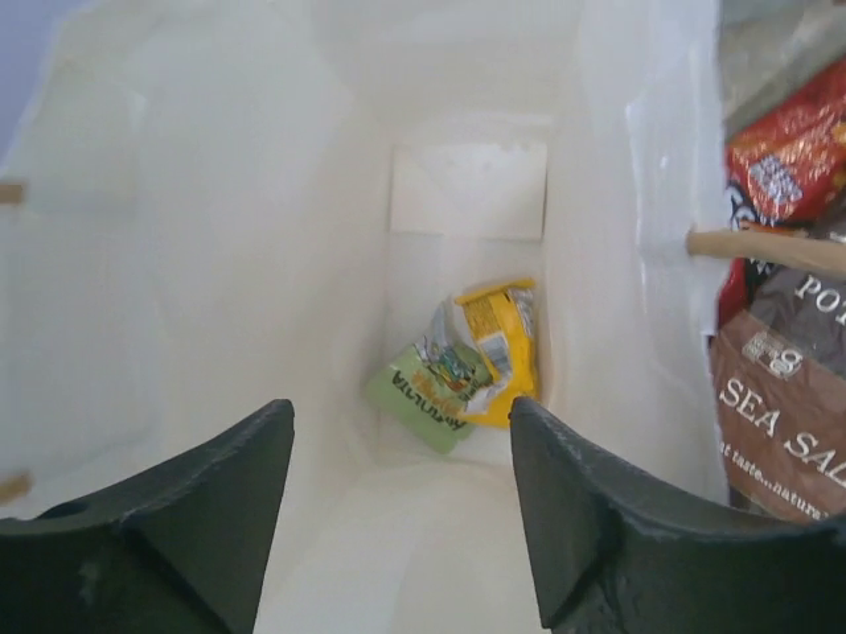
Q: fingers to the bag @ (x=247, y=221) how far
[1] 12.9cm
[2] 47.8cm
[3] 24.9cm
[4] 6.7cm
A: [1] 12.9cm
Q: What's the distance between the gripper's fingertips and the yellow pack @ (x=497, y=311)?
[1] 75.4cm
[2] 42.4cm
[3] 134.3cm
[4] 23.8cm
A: [4] 23.8cm
